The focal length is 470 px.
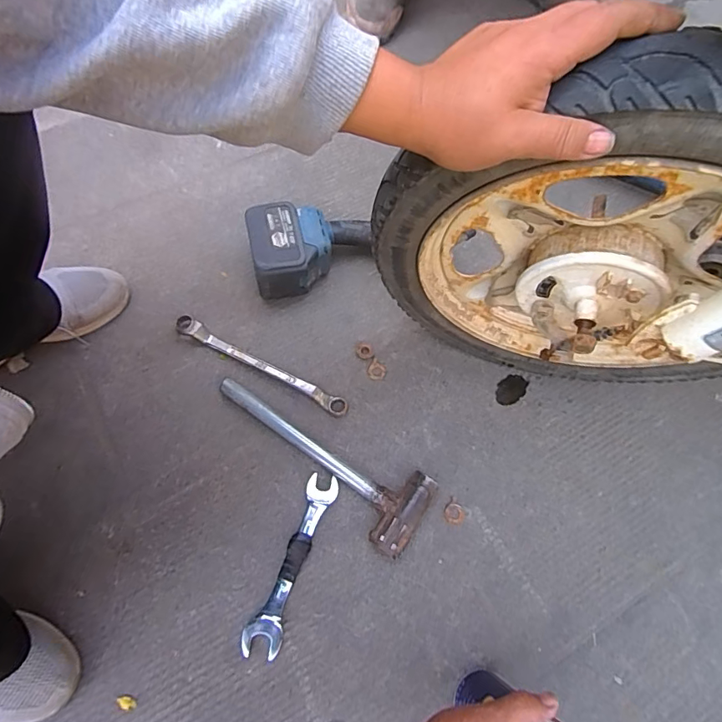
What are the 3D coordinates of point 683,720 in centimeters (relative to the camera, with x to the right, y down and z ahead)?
(34.2, 38.1, 49.2)

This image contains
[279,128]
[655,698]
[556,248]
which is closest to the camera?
[279,128]

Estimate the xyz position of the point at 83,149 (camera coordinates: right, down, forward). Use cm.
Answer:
(-43.8, -33.4, 73.3)

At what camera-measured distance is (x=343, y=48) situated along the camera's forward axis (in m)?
0.257

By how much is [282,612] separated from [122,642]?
173 mm

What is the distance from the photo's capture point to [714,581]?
1.781 ft

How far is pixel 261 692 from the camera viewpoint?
49.0 centimetres

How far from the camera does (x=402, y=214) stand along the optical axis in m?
0.390

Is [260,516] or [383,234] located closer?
[383,234]

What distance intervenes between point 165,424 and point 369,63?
479 mm

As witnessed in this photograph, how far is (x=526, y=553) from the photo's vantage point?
54.8 cm

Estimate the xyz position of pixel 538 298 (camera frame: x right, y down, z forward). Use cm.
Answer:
(17.1, -6.0, 44.9)

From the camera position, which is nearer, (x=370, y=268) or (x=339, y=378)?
(x=339, y=378)

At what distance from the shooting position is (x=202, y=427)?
58.5 centimetres

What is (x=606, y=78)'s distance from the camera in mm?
260

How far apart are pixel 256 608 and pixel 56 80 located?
19.72 inches

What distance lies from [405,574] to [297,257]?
1.320 feet

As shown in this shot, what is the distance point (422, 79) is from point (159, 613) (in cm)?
56.6

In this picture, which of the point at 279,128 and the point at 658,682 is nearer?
the point at 279,128

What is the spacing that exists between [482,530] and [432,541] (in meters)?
0.062

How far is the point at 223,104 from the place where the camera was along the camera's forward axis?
25.2 cm

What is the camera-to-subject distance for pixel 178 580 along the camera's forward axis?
524 mm

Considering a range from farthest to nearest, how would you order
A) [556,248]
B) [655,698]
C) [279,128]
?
[655,698]
[556,248]
[279,128]
